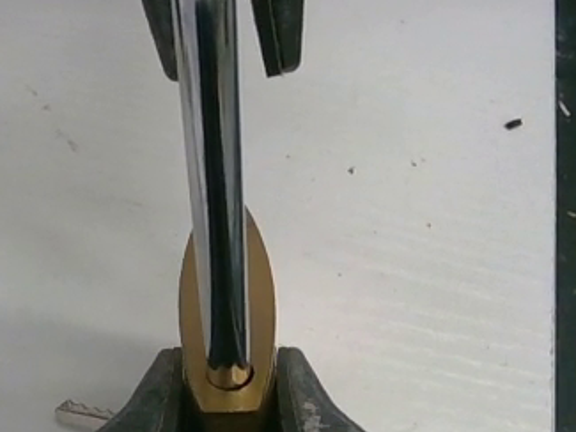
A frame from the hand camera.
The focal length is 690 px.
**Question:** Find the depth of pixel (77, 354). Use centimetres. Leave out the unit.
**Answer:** 17.3

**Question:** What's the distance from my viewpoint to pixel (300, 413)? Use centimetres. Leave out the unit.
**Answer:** 10.1

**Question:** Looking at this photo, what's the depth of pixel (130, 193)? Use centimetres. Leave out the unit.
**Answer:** 20.4

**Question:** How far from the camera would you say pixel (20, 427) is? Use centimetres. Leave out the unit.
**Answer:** 16.0

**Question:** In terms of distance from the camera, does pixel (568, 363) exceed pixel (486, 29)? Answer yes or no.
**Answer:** no

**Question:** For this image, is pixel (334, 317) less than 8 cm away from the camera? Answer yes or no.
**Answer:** no

